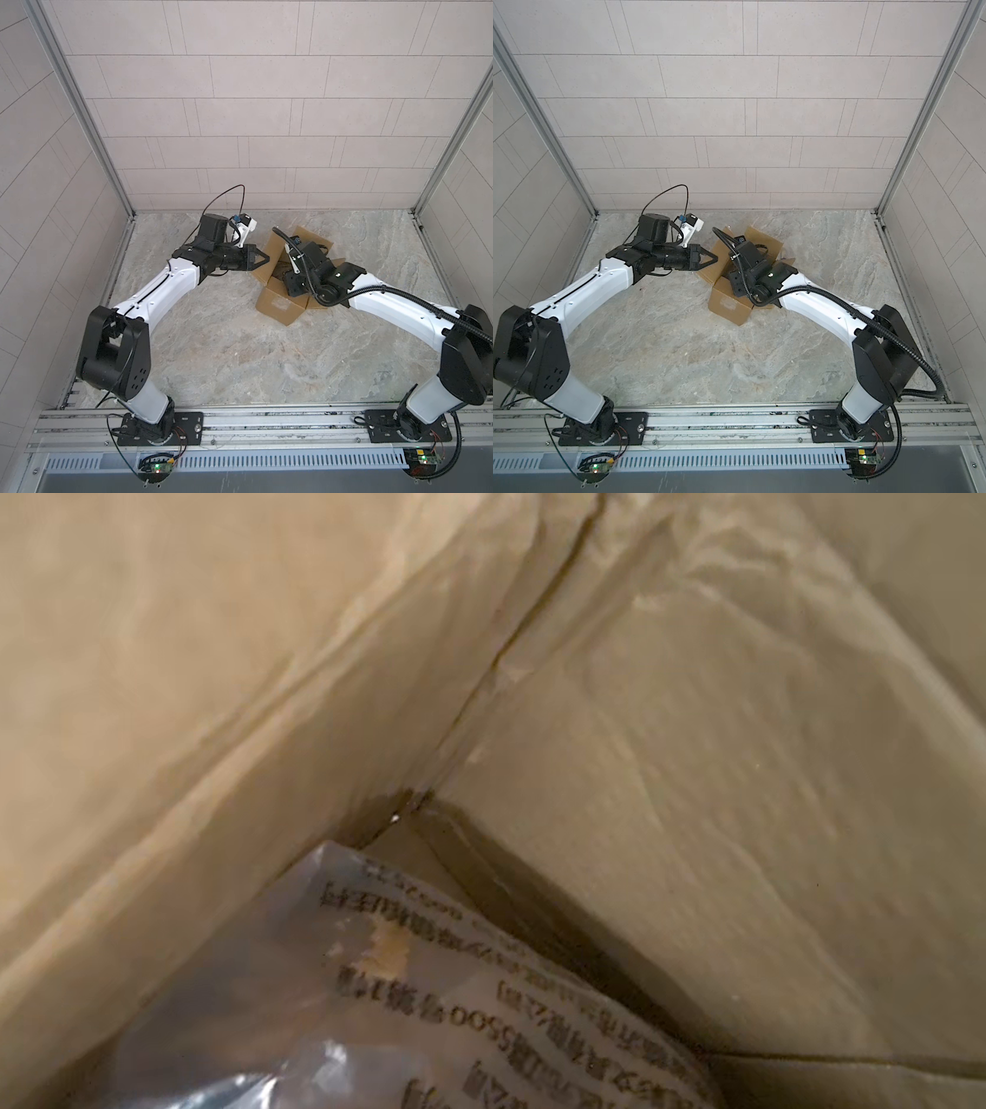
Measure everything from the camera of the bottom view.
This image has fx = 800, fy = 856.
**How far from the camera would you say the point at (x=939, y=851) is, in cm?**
9.8 centimeters

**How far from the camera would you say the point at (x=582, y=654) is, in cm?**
11.2 centimeters

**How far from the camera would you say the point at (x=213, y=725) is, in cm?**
6.3 centimeters

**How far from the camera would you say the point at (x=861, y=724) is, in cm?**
9.4 centimeters

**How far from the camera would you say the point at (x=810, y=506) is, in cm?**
8.6 centimeters

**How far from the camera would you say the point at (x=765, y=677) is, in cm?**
9.7 centimeters

